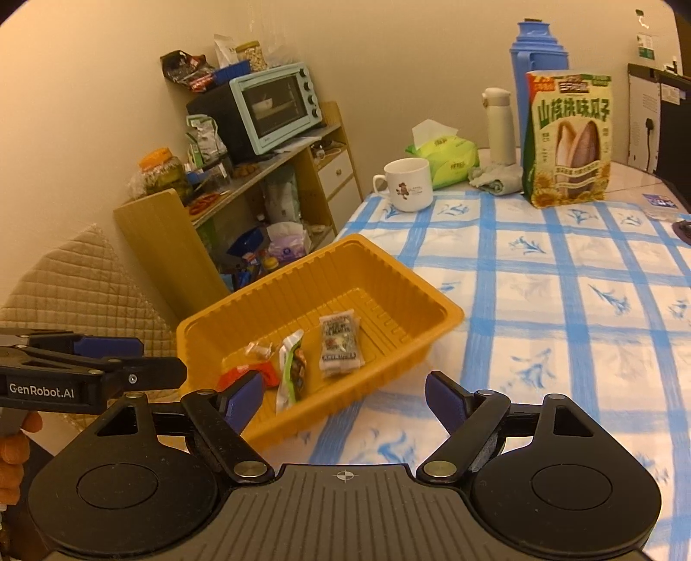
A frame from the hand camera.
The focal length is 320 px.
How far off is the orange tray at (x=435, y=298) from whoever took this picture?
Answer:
304 mm
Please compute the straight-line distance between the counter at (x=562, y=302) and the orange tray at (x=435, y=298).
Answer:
178 mm
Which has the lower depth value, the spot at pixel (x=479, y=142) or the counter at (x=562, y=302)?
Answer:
The counter at (x=562, y=302)
